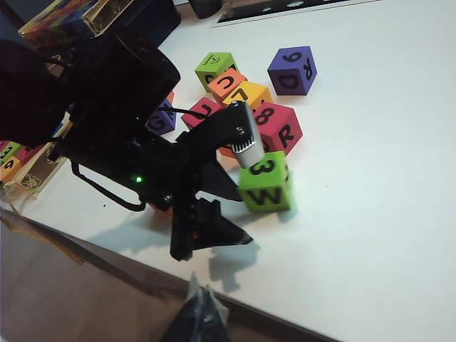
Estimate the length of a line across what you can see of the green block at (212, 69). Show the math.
Actual size ≈ 7.1 cm
Edges: (199, 80), (231, 55)
Apparent size = √((231 - 199)² + (80 - 55)²) = 41 px
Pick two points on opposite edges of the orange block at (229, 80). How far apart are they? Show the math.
Actual size ≈ 5.5 cm
Edges: (213, 94), (239, 72)
Apparent size = √((239 - 213)² + (94 - 72)²) = 34 px
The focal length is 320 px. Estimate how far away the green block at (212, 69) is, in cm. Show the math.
Distance = focal length · actual size / apparent size = 320 · 7.1 / 41 = 55.4 cm
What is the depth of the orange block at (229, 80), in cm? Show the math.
Distance = focal length · actual size / apparent size = 320 · 5.5 / 34 = 51.8 cm
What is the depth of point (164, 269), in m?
0.399
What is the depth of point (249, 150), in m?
0.266
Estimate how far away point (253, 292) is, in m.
0.336
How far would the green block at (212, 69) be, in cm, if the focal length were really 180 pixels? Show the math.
Distance = focal length · actual size / apparent size = 180 · 7.1 / 41 = 31.2 cm
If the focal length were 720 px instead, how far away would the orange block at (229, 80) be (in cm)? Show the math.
Distance = focal length · actual size / apparent size = 720 · 5.5 / 34 = 116.5 cm
